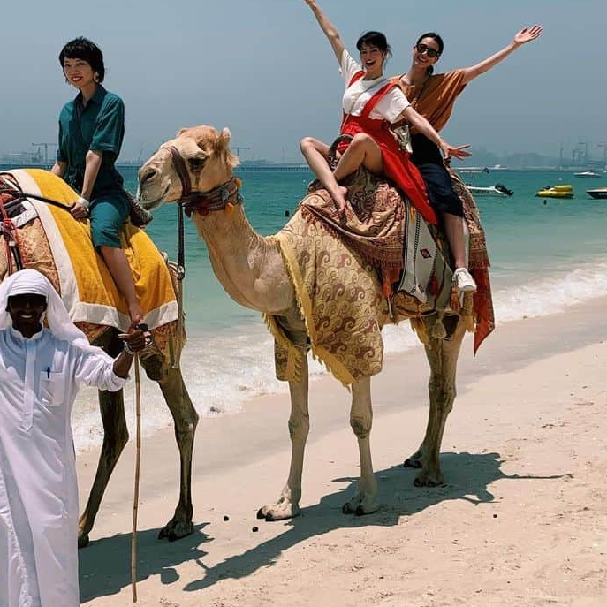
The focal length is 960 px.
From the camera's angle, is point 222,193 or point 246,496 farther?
point 246,496

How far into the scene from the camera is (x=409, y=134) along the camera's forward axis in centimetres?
721

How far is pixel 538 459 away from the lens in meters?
7.79

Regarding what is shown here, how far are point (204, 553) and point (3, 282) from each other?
2.49m

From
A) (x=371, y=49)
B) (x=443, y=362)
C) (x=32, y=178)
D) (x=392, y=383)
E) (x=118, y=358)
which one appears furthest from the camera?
(x=392, y=383)

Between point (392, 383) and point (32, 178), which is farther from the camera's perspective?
point (392, 383)

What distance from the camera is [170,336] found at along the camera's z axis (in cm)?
622

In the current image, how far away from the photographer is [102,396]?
6.87 m

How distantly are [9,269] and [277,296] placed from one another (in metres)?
1.80

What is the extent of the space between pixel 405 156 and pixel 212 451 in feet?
12.0

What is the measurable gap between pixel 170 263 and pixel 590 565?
10.4ft

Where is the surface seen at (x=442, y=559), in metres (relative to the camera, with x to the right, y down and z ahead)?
(0.80, 1.49, 5.70)

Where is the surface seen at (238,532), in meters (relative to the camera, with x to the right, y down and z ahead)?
(-0.45, 1.57, 6.61)

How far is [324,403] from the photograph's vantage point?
11079 millimetres

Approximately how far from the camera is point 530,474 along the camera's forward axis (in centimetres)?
741

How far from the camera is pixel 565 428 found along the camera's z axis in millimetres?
8695

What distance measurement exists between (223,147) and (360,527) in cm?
271

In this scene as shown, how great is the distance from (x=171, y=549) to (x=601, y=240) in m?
37.5

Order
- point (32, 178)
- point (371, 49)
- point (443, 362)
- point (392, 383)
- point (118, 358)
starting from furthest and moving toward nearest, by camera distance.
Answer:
point (392, 383), point (443, 362), point (371, 49), point (32, 178), point (118, 358)

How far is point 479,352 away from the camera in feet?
44.9

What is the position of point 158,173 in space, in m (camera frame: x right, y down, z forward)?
(-0.79, -0.71, 5.18)

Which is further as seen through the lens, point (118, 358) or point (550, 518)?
point (550, 518)

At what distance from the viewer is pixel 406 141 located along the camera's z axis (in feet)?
23.4
